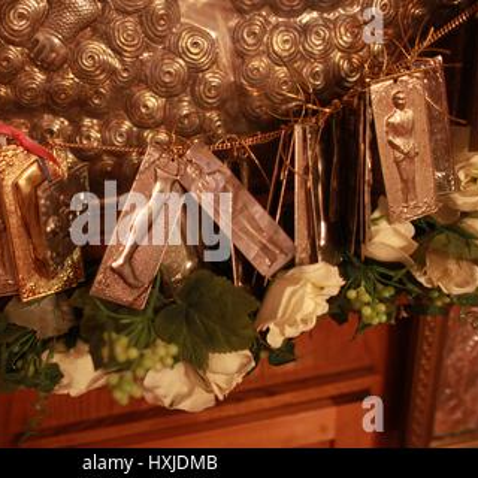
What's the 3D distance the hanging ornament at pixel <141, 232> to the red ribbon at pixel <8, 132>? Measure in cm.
8.5 cm
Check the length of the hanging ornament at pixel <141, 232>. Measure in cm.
8.3 cm
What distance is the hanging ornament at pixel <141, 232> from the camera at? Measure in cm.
41.6 cm
